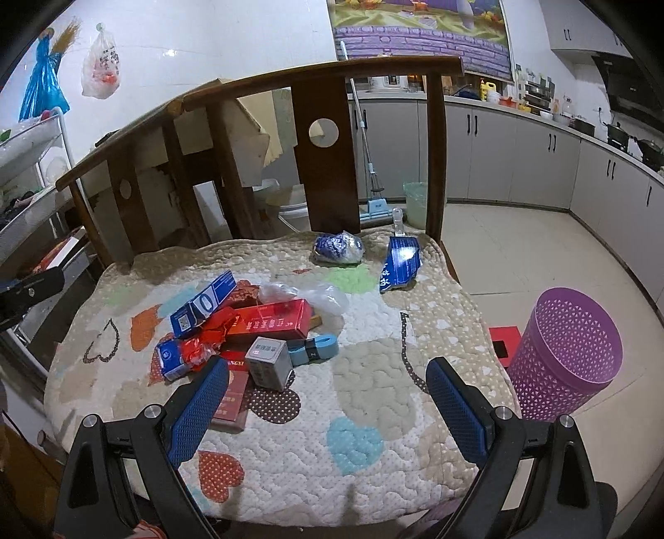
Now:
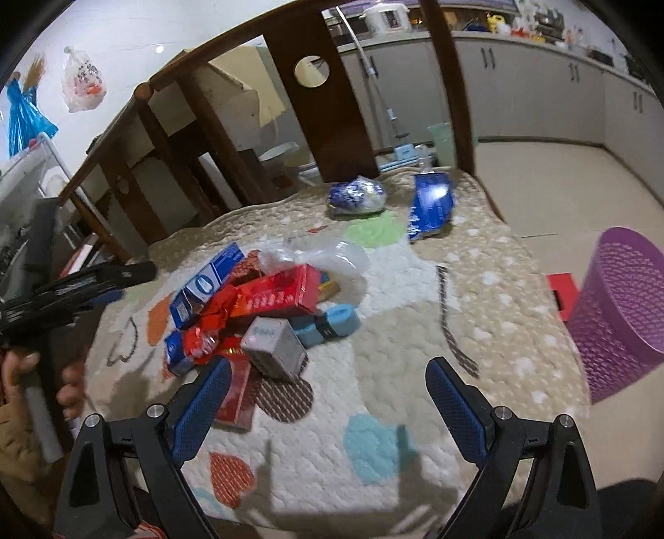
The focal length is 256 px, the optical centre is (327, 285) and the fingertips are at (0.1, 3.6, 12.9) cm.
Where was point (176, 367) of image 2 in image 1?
[169, 372]
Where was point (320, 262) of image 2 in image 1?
[311, 299]
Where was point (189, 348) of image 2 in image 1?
[188, 356]
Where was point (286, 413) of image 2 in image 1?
[277, 416]
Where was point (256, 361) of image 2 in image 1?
[255, 372]
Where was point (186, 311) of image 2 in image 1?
[189, 323]
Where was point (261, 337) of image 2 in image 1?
[263, 352]
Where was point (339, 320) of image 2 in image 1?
[324, 346]
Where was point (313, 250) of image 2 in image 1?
[305, 289]
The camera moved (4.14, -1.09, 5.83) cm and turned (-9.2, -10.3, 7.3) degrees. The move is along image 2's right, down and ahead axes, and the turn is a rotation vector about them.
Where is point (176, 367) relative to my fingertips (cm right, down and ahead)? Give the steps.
In image 1: (169, 372)
Lens distortion: large, but it mostly cancels out here
Without the rotation = (169, 372) rotated by (9.2, 10.3, -7.3) degrees = (240, 337)
Parallax in x = 240 - 176 = 64 px
Pixels from centre = 240 - 327 = -87 px
Depth = (focal length * move right - pixels from centre * move ahead) / parallax = (256 * 4.14 - (-87) * 5.83) / 64 = (1059.84 - (-507.21)) / 64 = 1567.05 / 64 = 24.5 cm
Right of the camera ~ -17.3 cm
Down from the camera ~ 9.4 cm
Offset = (right, down, depth) - fingertips = (-17.3, 9.4, 24.5) - (0.1, 3.6, 12.9) = (-17.4, 5.8, 11.6) cm
Would closing now pinch that exact spot? no
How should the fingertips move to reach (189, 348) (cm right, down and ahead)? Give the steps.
In image 1: (188, 356)
Lens distortion: large, but it mostly cancels out here
Without the rotation = (188, 356) rotated by (9.2, 10.3, -7.3) degrees = (253, 322)
Parallax in x = 253 - 189 = 64 px
Pixels from centre = 253 - 327 = -74 px
Depth = (focal length * move right - pixels from centre * move ahead) / parallax = (256 * 4.14 - (-74) * 5.83) / 64 = (1059.84 - (-431.42)) / 64 = 1491.26 / 64 = 23.3 cm
Right of the camera ~ -14.4 cm
Down from the camera ~ 6.5 cm
Offset = (right, down, depth) - fingertips = (-14.4, 6.5, 23.3) - (0.1, 3.6, 12.9) = (-14.5, 2.9, 10.4) cm
Would closing now pinch that exact spot? no
